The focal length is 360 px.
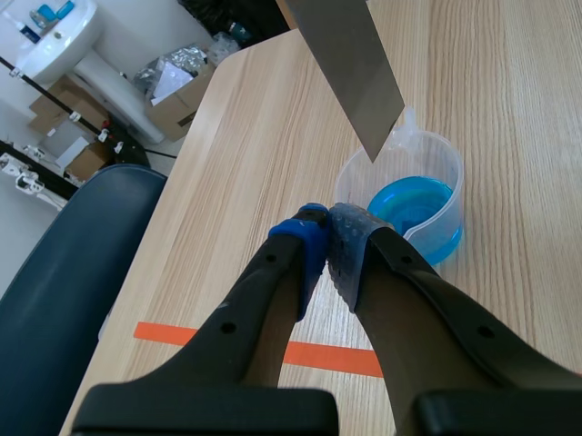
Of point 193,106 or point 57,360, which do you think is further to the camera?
point 193,106

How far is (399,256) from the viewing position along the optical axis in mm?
92

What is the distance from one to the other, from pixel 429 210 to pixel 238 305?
277 millimetres

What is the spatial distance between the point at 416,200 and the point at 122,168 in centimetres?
45.2

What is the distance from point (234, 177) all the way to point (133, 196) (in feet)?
0.596

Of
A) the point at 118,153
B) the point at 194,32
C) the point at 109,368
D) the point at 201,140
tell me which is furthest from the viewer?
the point at 194,32

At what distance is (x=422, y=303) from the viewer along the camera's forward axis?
0.077 m

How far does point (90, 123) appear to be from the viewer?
6.471ft

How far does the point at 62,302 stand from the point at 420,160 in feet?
1.671

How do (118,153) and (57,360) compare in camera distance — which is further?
(118,153)

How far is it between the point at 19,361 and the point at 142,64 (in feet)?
6.878

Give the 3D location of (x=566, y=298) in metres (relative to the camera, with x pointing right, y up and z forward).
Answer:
(0.189, -0.051, 0.245)

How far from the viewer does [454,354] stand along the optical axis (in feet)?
0.217

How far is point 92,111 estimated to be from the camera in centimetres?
205.0

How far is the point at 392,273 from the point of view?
0.288 feet

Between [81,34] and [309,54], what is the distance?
5.735ft

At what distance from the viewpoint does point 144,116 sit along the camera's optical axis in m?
2.095

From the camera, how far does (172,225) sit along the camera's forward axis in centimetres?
51.0

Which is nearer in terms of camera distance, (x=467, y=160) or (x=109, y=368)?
(x=467, y=160)

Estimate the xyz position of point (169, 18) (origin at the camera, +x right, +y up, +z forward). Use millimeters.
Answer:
(-717, 1187, 2037)

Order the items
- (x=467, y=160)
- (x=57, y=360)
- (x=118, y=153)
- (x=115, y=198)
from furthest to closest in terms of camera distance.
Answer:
(x=118, y=153) > (x=115, y=198) > (x=57, y=360) > (x=467, y=160)

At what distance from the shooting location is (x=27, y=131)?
1.916m

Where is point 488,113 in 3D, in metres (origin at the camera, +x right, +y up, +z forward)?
(0.193, 0.110, 0.351)
